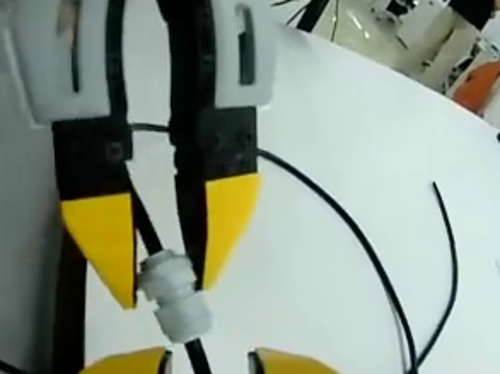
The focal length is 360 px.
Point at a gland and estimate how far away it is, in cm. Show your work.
Location: (173, 292)
Opposite edges: (153, 253), (196, 339)
Span in pixels = √((196 − 153)² + (339 − 253)²) = 96 px
True span ≈ 3.2 cm
Distance = focal length × true span ÷ span in pixels = 360 × 3.2 ÷ 96 = 12.0 cm
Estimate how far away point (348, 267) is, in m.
0.31
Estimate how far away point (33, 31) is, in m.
0.08
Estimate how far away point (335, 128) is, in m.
0.43
